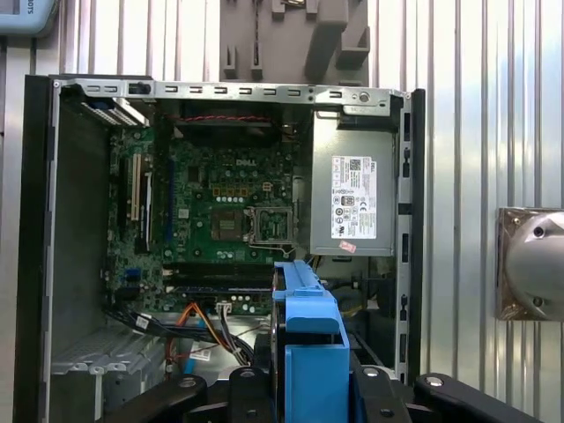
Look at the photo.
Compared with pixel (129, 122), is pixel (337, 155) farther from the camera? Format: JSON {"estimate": false}
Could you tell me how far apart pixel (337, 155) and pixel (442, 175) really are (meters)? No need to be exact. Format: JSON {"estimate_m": 0.24}
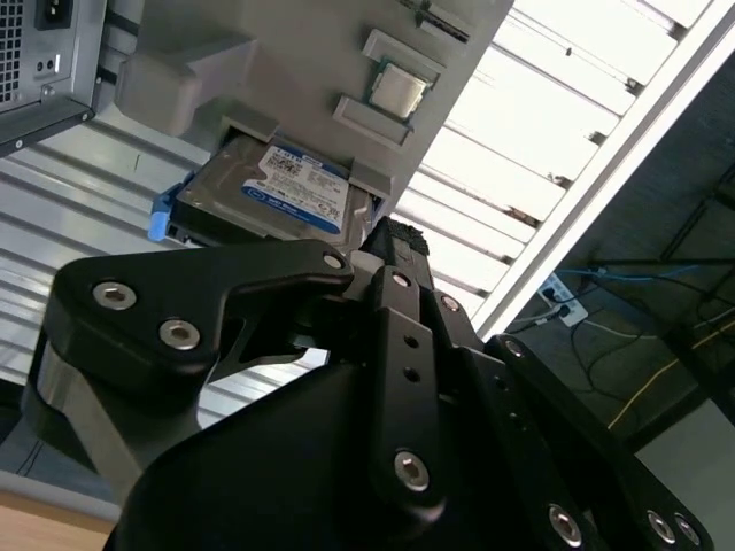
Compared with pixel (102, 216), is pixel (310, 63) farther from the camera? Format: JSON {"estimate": false}
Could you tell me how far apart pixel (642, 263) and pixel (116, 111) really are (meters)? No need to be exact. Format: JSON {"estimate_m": 1.32}
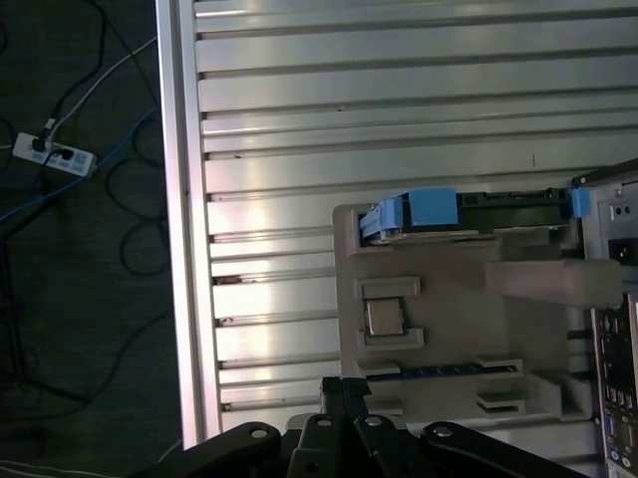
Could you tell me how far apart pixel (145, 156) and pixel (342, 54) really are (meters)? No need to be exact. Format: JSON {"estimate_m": 1.00}
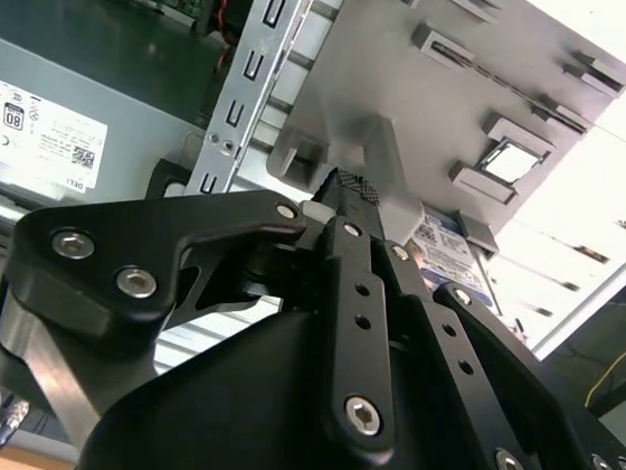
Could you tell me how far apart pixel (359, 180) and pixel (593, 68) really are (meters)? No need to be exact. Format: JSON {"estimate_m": 0.24}
